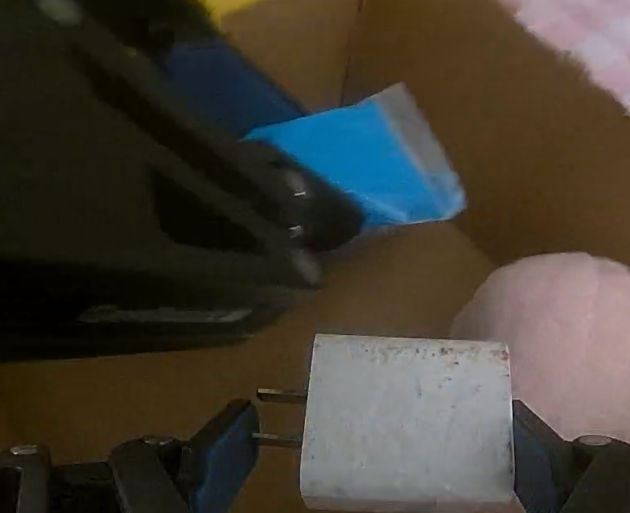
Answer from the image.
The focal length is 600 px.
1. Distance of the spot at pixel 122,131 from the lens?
The depth is 0.071 m.
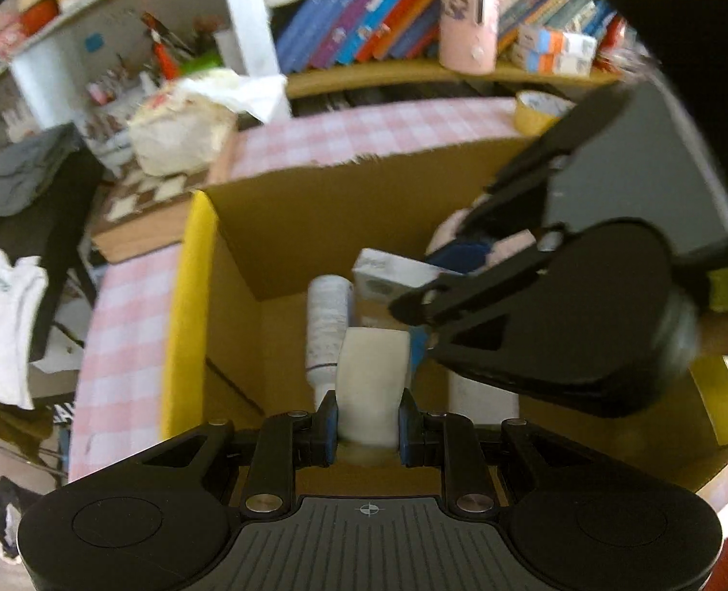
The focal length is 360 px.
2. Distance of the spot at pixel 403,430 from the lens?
The depth is 0.104 m.
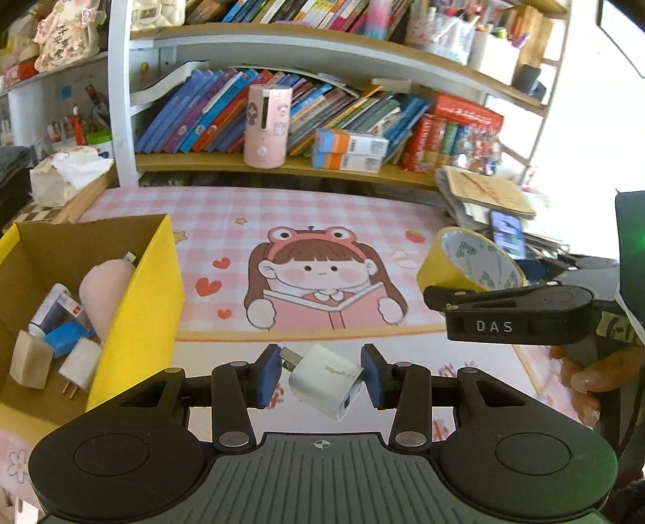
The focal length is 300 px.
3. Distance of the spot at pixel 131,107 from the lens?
The depth is 0.433 m.
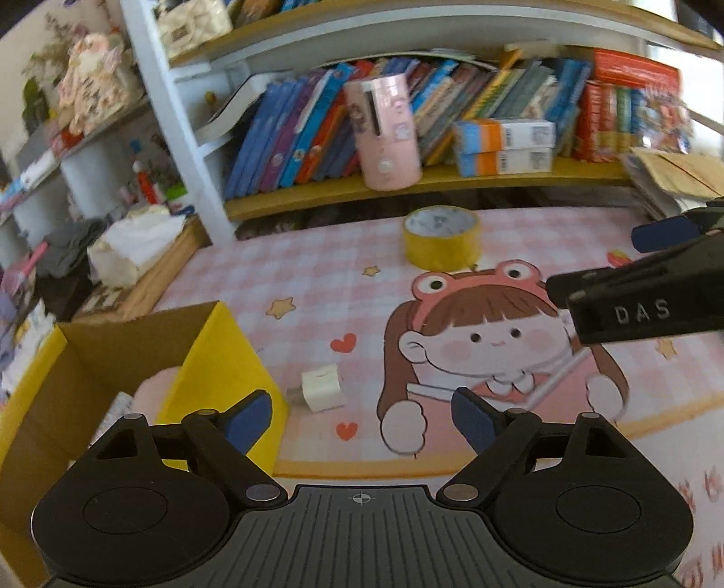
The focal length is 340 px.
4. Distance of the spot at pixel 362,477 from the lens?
The depth is 0.211 m.
